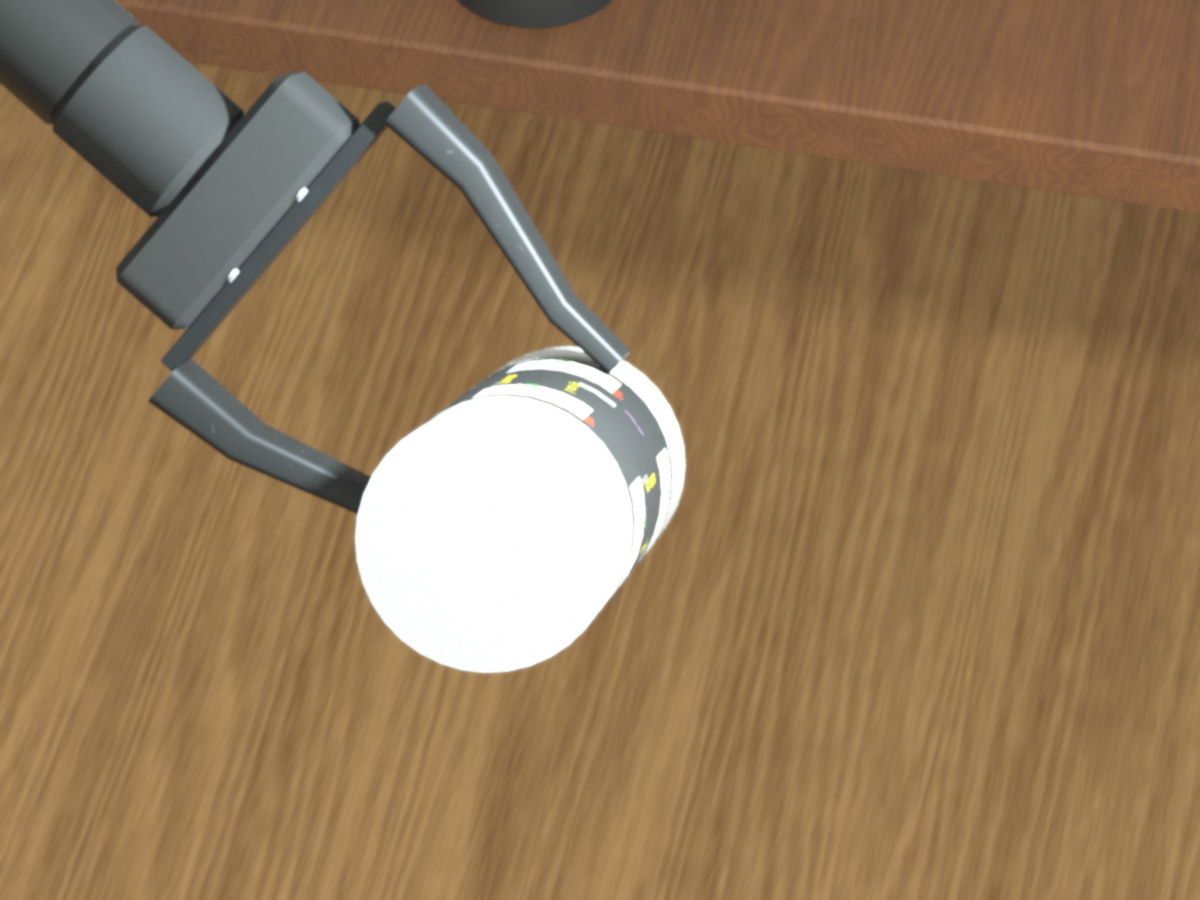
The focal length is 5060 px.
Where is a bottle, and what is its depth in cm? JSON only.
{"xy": [519, 510], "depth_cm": 145.9}
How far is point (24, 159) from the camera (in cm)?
326.2
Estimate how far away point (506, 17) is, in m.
2.080
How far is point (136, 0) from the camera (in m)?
2.099
